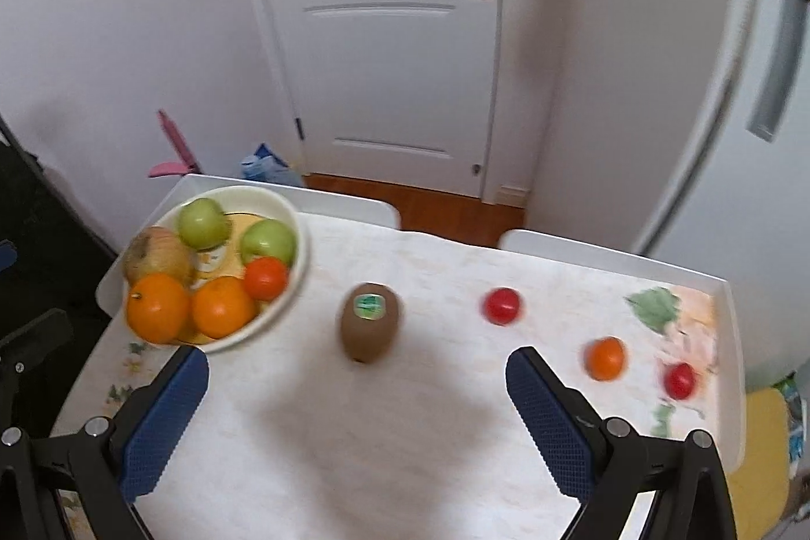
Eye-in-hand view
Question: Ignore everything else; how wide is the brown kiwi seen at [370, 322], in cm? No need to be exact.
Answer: 5

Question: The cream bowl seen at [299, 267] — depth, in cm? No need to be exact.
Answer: 30

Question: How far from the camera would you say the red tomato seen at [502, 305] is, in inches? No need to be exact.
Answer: 10

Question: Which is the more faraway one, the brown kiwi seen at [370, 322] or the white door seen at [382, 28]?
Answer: white door

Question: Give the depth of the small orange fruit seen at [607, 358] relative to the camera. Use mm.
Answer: 214

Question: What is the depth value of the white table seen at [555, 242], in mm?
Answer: 282

